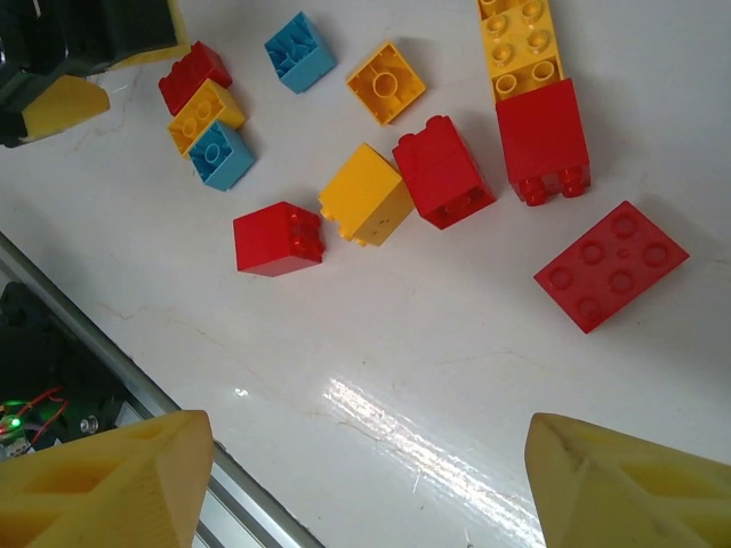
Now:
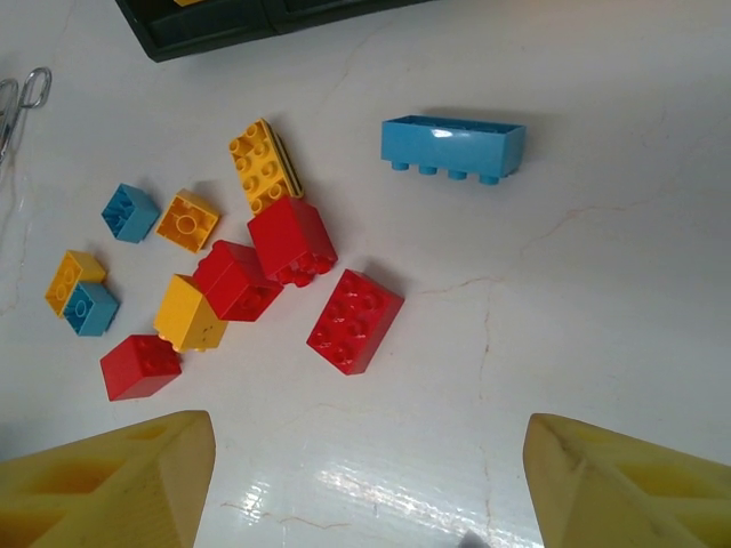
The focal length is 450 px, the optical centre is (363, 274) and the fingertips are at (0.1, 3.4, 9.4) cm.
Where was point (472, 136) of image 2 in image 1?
out of view
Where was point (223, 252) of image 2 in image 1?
[443, 133]
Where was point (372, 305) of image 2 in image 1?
[656, 260]
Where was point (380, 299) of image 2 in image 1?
[668, 255]
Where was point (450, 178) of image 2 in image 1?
out of view
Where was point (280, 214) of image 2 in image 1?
[552, 102]
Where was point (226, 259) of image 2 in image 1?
[447, 143]
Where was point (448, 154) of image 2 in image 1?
out of view
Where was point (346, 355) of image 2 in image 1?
[594, 311]
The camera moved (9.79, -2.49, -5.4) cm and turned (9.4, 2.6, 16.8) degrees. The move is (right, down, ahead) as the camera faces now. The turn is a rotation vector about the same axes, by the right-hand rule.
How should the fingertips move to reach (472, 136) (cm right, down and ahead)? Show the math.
In image 1: out of view, so can't triangulate
Estimated depth ≈ 20.0 cm
Right of the camera = (x - centre x) · depth / focal length = (472 - 363) · 20.0 / 450 = 4.8 cm
Down from the camera = (y - centre y) · depth / focal length = (136 - 274) · 20.0 / 450 = -6.1 cm
From the fingertips = (right, down, depth) - fingertips = (4.8, -6.1, 20.0) - (0.1, 3.4, 9.4) = (4.7, -9.5, 10.6) cm
Between the fingers? no
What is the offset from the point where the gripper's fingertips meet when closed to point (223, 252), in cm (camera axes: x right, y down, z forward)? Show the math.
In image 1: (443, 133)
Lens distortion: small
Corrected for the turn = (443, 133) rotated by (-9.4, -2.6, -16.8) degrees = (388, 197)
Parallax in x = 388 - 223 = 165 px
Pixels from centre = 388 - 363 = 25 px
Depth = (focal length · move right - pixels from centre · move ahead) / parallax = (450 · 9.79 - 25 · (-5.4)) / 165 = (4405.5 - (-135)) / 165 = 4540.5 / 165 = 27.5 cm
Right of the camera = (x - centre x) · depth / focal length = (223 - 363) · 27.5 / 450 = -8.6 cm
Down from the camera = (y - centre y) · depth / focal length = (252 - 274) · 27.5 / 450 = -1.3 cm
From the fingertips = (right, down, depth) - fingertips = (-8.6, -1.3, 27.5) - (0.1, 3.4, 9.4) = (-8.7, -4.7, 18.1) cm
Between the fingers? no
